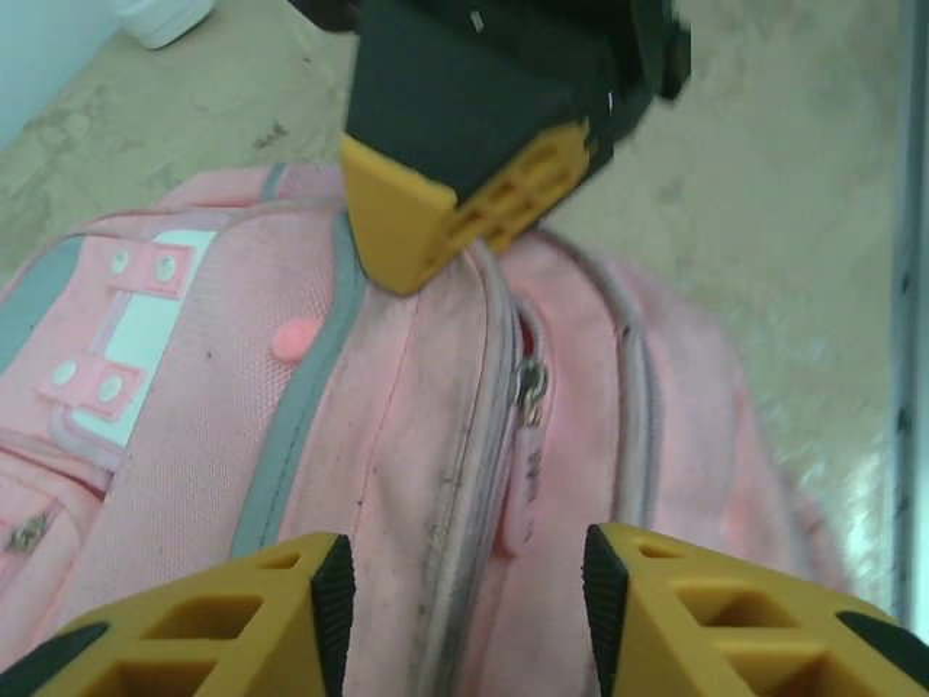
10 centimetres forward along the gripper axis — would that still leave it short of the grey reflective strip seen at x=327, y=352? (yes/no)
Answer:
no
Tell me whether the grey reflective strip seen at x=327, y=352 is left or right of the end effector.
Answer:
left
What is the lateral distance, with direction, from the gripper tips to the bag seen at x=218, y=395? Answer in centimeters. Just the number. Use signs: + is right.
Answer:
-7.8
The bag: still ahead of the fingertips after they advance 6 centimetres in the direction they face? (yes/no)
Answer:
yes
